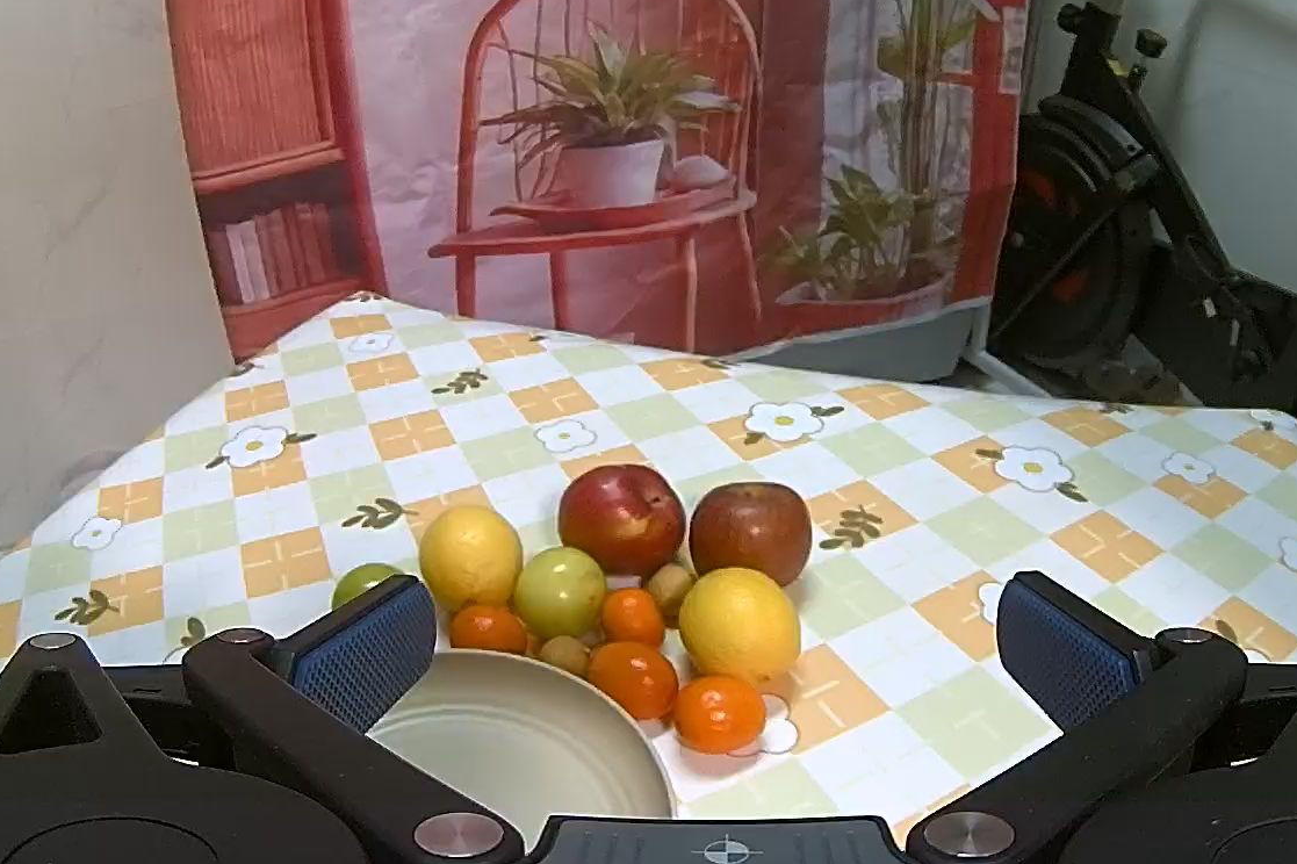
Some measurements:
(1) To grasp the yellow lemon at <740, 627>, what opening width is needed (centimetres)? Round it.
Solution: 6 centimetres
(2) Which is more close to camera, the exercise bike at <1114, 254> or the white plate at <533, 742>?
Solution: The white plate
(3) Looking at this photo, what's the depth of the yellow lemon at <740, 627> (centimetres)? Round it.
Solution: 38 centimetres
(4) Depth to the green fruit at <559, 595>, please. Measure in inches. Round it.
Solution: 16 inches
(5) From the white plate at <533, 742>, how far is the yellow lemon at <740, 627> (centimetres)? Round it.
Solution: 11 centimetres
